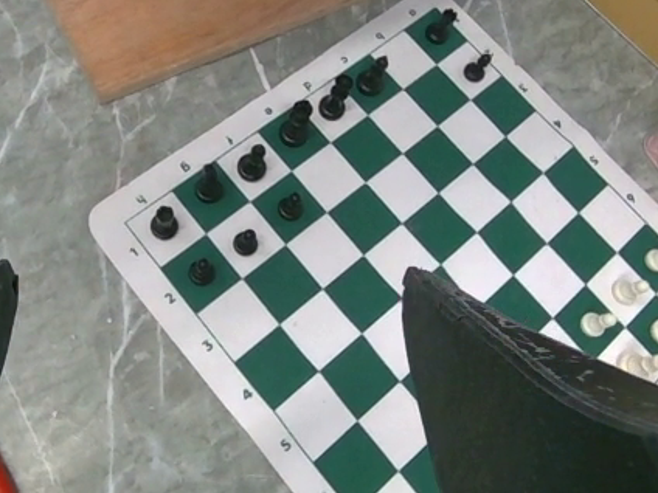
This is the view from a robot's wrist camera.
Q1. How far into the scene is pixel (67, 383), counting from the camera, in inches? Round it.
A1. 15 in

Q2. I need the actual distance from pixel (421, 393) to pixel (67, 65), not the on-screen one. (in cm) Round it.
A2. 39 cm

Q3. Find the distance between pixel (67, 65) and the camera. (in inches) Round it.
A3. 17 in

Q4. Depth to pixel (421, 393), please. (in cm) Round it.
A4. 14 cm

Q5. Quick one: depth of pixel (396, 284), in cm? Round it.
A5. 45 cm

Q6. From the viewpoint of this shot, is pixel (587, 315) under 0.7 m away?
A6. yes

